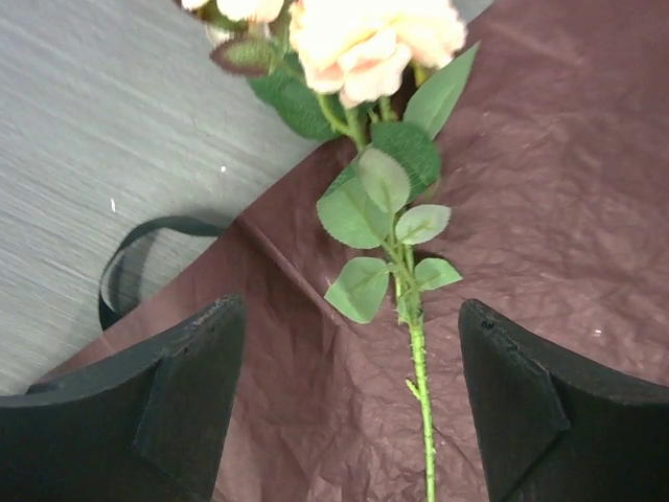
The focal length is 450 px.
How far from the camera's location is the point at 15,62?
25.6 centimetres

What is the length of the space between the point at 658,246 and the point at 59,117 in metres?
0.341

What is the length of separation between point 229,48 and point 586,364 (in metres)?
0.180

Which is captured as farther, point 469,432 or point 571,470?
point 469,432

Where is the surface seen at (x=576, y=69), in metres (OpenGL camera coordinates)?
(0.124, 0.093, -0.224)

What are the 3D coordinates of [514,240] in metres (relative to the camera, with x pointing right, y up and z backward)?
(0.101, 0.006, -0.246)

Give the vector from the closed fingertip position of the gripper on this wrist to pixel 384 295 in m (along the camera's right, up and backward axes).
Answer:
(0.021, -0.004, -0.084)

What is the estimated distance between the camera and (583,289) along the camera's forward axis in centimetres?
24.6

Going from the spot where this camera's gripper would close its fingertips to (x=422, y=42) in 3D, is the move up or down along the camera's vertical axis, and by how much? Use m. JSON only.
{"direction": "up", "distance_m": 0.105}

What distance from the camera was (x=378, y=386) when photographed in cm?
27.2

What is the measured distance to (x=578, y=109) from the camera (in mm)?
228

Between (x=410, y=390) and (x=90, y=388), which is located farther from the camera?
(x=410, y=390)

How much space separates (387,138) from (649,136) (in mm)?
143

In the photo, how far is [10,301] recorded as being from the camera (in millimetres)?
286

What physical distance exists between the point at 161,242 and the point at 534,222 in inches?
8.38

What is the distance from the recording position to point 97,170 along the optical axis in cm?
26.4

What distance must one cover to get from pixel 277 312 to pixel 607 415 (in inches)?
7.74

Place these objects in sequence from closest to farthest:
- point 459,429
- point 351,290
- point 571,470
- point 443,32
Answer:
point 571,470, point 443,32, point 351,290, point 459,429

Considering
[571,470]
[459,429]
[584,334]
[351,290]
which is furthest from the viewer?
[459,429]

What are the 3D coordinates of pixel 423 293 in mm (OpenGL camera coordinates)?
(51, -24, -256)

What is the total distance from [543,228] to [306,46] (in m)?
0.156

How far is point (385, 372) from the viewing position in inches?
10.61

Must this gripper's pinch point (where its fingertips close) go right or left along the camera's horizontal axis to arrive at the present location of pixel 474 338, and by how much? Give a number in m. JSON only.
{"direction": "right", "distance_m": 0.034}

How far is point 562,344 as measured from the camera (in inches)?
9.95

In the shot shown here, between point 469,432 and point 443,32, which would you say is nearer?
point 443,32

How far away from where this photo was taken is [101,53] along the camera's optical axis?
0.821ft

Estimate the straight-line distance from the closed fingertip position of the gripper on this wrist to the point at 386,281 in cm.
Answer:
8.6
